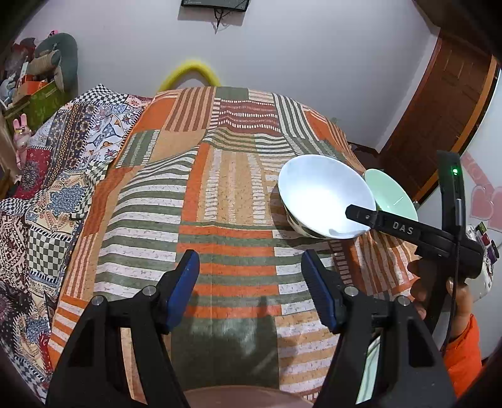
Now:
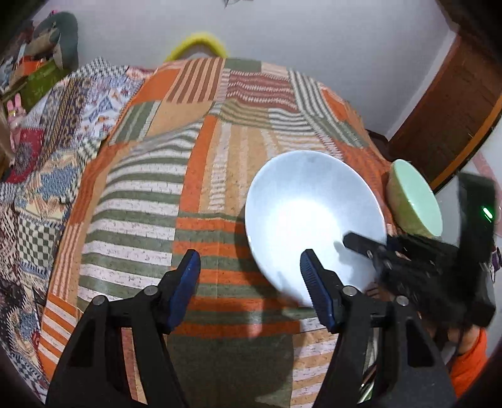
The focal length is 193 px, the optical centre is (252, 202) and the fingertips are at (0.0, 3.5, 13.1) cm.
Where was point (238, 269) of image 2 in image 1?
[229, 263]
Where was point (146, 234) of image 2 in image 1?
[155, 238]
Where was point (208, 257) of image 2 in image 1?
[205, 254]
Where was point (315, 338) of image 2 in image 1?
[295, 320]
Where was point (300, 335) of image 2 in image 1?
[281, 317]
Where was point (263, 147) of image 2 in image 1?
[248, 168]
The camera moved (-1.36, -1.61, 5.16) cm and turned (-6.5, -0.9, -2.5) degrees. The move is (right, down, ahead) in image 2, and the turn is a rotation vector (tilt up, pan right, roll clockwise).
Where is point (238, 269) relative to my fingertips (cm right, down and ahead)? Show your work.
Match in image 1: (229, 263)
Lens distortion: small
Without the rotation = (229, 263) rotated by (6.5, 0.9, 2.5) degrees = (231, 239)
Shift in y = 239 - 269 = -30 px
Pixels from centre = 239 - 202 = 37 px
Depth = (focal length * move down - pixels from centre * move ahead) / shift = (193 * (-1.61) - 37 * 5.16) / (-30) = (-310.73 - 190.92) / (-30) = -501.65 / (-30) = 16.7 cm
Right of the camera ≈ -1.2 cm
Down from the camera ≈ 6.0 cm
From the fingertips = (right, down, depth) - fingertips = (-1.2, 6.0, 16.7) - (0.0, 3.5, 13.1) = (-1.2, 2.5, 3.6) cm
Would closing now pinch that exact spot? no
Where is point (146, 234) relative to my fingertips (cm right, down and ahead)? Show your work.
Match in image 1: (155, 238)
Lens distortion: large, but it mostly cancels out here
Without the rotation = (155, 238) rotated by (6.5, 0.9, 2.5) degrees = (159, 211)
Shift in y = 211 - 234 = -23 px
Pixels from centre = 211 - 202 = 9 px
Depth = (focal length * move down - pixels from centre * move ahead) / shift = (193 * (-1.61) - 9 * 5.16) / (-23) = (-310.73 - 46.44) / (-23) = -357.17 / (-23) = 15.5 cm
Right of the camera ≈ -9.6 cm
Down from the camera ≈ 2.9 cm
From the fingertips = (right, down, depth) - fingertips = (-9.6, 2.9, 15.5) - (0.0, 3.5, 13.1) = (-9.6, -0.6, 2.4) cm
Would closing now pinch that exact spot? no
